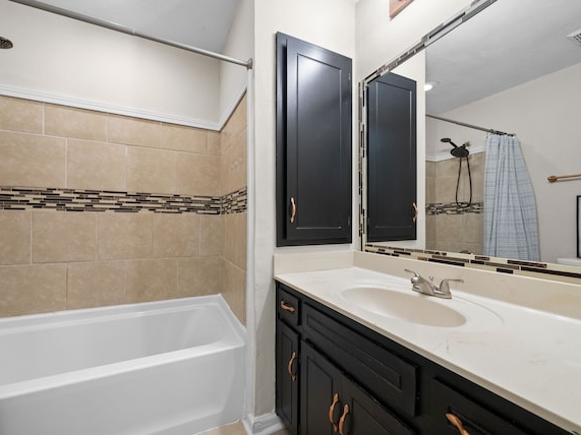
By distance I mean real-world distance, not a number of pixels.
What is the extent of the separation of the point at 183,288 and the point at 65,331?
75cm

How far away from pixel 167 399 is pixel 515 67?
80.0 inches

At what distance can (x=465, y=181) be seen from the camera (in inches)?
44.2

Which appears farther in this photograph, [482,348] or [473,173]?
[473,173]

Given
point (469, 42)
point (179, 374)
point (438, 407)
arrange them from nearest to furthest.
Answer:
point (438, 407) < point (469, 42) < point (179, 374)

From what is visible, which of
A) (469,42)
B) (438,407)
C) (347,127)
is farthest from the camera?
(347,127)

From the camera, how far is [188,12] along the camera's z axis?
5.66 feet

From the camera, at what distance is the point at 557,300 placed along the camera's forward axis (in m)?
0.83

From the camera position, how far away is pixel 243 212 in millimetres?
1545

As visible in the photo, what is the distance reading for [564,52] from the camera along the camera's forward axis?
843 millimetres

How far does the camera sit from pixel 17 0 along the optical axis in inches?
38.8

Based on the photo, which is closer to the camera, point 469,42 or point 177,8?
point 469,42

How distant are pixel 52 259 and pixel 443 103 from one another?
242 centimetres

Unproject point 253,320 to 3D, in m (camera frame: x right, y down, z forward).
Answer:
(-0.19, 0.53, 1.35)

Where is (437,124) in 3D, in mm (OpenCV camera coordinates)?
(668, -427, 1221)

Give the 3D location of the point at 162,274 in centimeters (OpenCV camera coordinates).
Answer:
(-99, 44, 198)

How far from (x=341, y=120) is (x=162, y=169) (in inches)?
54.5

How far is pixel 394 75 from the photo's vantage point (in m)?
1.42

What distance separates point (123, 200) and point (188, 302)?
3.01 feet

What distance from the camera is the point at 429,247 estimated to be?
1242 millimetres

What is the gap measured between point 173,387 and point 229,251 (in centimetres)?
87

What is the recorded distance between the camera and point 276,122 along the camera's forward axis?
1356 mm
